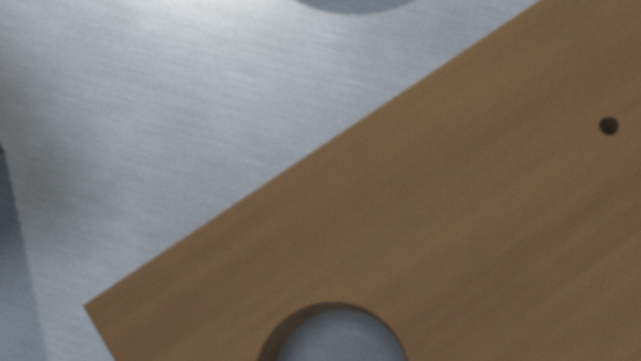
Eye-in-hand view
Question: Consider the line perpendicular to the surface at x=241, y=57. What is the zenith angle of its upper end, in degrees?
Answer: Approx. 0 deg.

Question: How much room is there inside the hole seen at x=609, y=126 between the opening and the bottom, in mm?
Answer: Approx. 5 millimeters.

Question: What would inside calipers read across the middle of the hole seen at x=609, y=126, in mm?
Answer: Approx. 4 millimeters.

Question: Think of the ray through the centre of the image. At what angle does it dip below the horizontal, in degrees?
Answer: Approx. 73 deg.

